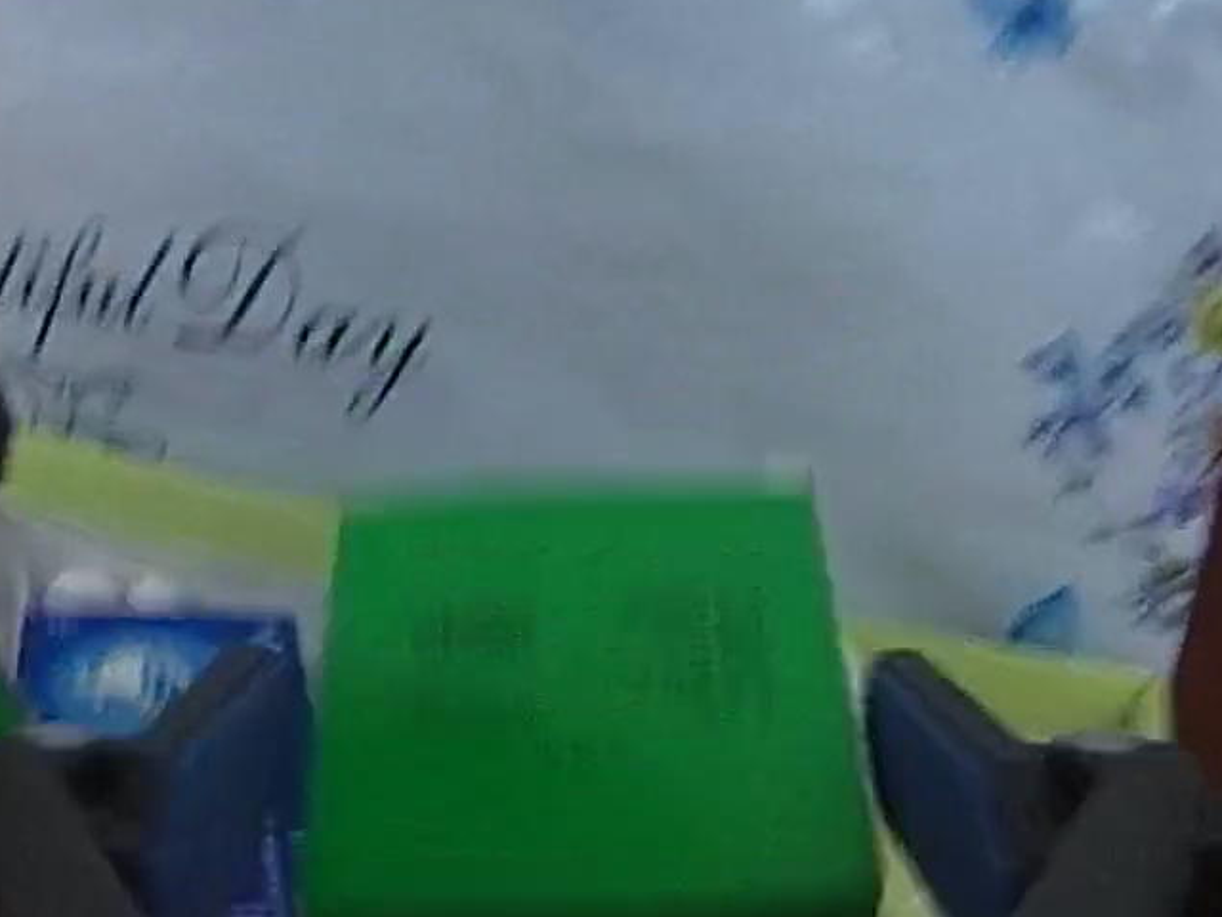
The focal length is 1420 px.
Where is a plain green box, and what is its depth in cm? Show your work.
Pixel: (583, 730)
Edge pixels: (316, 744), (854, 731)
Span in the image = √((854 − 316)² + (744 − 731)²) = 538 px
Real span ≈ 5.0 cm
Distance from the camera = focal length × real span / span in the image = 1420 × 5.0 / 538 = 13.2 cm
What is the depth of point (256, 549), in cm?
29.5
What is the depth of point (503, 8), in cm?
25.7
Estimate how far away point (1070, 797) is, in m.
0.094
